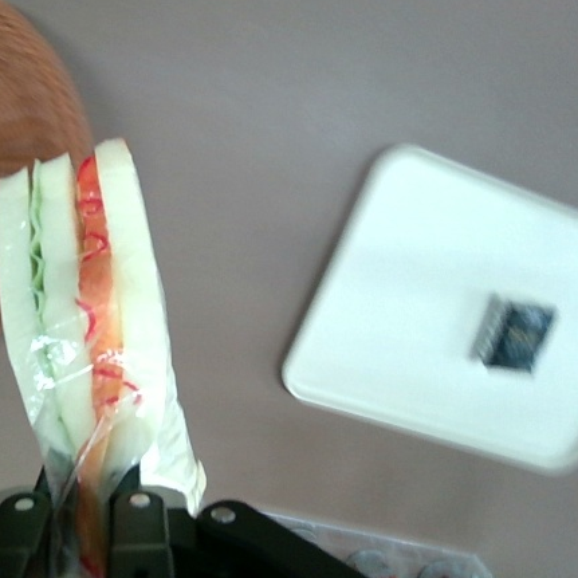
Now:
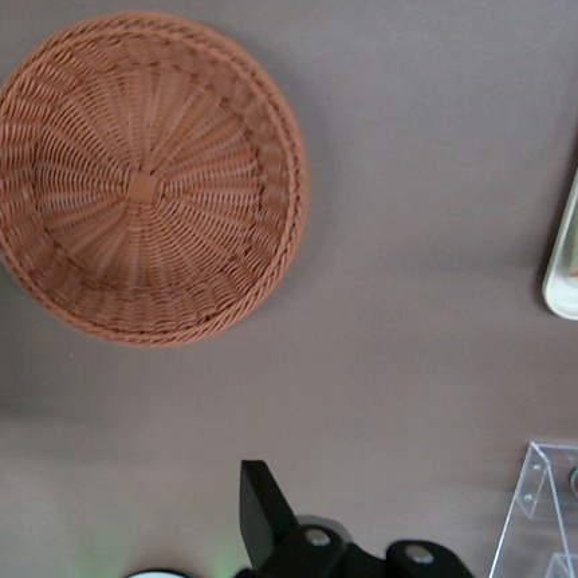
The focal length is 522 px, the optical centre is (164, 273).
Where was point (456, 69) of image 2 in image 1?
[251, 143]
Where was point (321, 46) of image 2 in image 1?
[135, 78]
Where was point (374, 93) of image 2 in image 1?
[176, 141]
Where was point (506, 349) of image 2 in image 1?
[244, 415]
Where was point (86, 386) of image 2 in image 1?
out of view
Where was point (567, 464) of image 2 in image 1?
hidden
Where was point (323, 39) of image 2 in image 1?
[139, 72]
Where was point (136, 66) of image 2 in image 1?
out of view
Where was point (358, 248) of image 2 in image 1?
hidden
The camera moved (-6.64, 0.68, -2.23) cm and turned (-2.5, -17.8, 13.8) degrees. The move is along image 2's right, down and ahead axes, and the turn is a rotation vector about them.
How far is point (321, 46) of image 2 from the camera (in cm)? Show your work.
Same point in image 1: (135, 78)
Lens distortion: small
Corrected for the turn = (135, 78) rotated by (2.5, 17.8, -13.8) degrees = (248, 41)
Shift in x = 248 - 321 = -73 px
Pixels from centre = 248 - 164 = 84 px
Depth = (focal length · move right - pixels from centre · move ahead) / shift = (522 · (-6.64) - 84 · (-2.23)) / (-73) = (-3466.08 - (-187.32)) / (-73) = -3278.76 / (-73) = 44.9 cm
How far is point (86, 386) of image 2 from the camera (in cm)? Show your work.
Same point in image 1: out of view, so can't triangulate
Depth ≈ 59.8 cm
